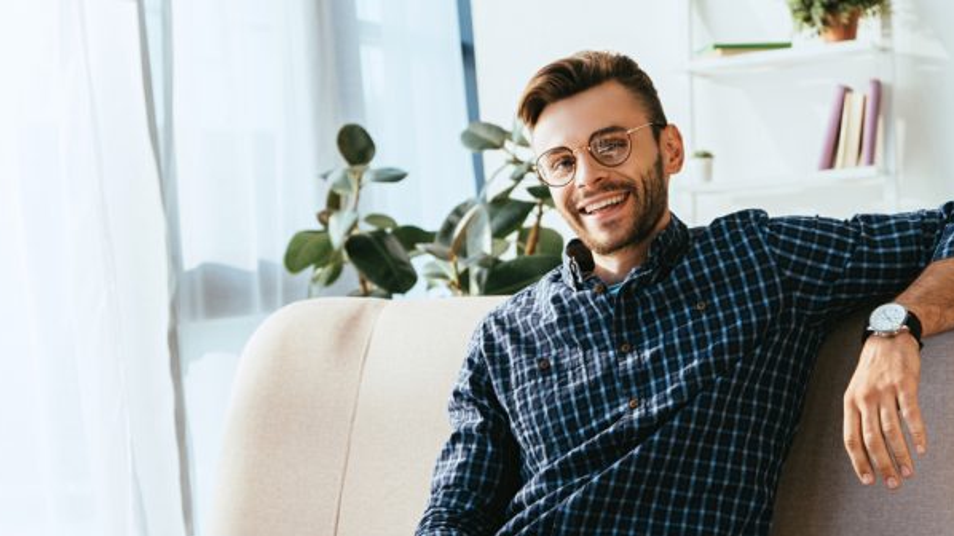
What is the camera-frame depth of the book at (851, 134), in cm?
413.7
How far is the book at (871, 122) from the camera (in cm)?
410.5
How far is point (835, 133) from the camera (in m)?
4.160
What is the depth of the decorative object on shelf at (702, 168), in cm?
431.6
